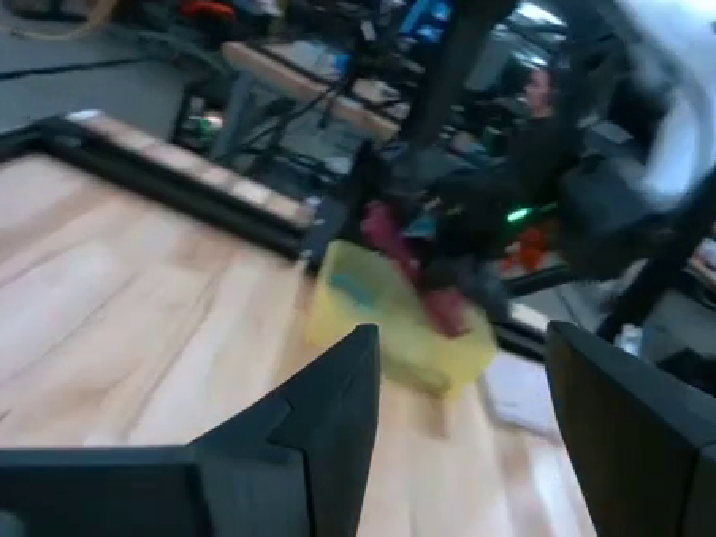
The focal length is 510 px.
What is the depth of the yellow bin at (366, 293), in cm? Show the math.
Physical size ≈ 18.5 cm
Edges: (315, 285), (488, 362)
Size in pixels = sqrt((488 - 315)^2 + (362 - 285)^2) = 189 px
Distance from the camera = focal length * physical size / size in pixels = 510 * 18.5 / 189 = 49.9 cm
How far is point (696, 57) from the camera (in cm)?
369.5
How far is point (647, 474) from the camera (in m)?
0.07
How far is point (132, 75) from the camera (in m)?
3.23
